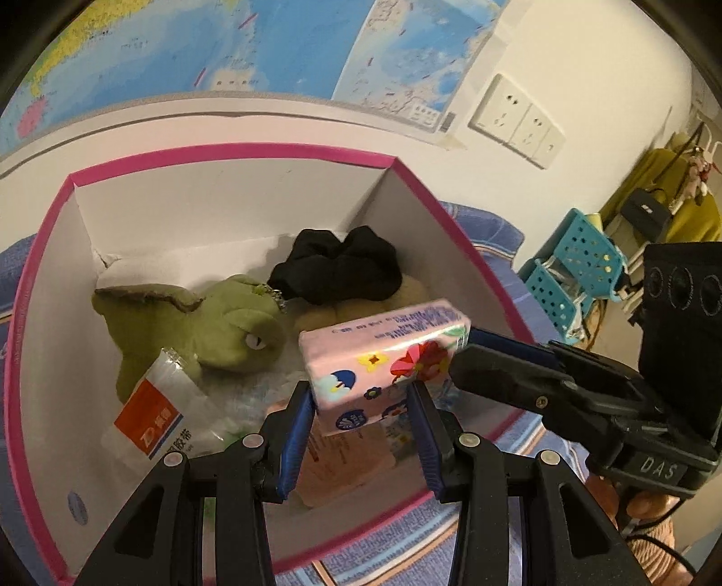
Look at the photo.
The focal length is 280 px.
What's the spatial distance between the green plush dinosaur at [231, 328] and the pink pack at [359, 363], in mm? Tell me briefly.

approx 83 millimeters

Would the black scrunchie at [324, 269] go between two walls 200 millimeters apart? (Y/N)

Y

